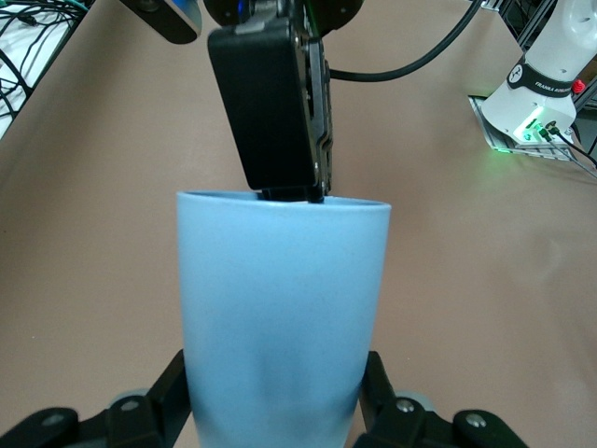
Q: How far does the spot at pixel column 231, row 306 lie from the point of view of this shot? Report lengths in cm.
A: Approximately 12.3 cm.
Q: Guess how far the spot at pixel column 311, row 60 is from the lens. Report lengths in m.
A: It's roughly 0.138 m from the lens.
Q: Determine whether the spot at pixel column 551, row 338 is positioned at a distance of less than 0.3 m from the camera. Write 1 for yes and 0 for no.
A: 0
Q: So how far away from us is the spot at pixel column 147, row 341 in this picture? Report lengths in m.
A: It's about 0.447 m away.
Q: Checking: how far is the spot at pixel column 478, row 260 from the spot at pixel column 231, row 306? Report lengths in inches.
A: I'd say 23.2 in.
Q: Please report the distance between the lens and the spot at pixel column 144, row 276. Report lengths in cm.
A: The camera is 49.2 cm from the spot at pixel column 144, row 276.
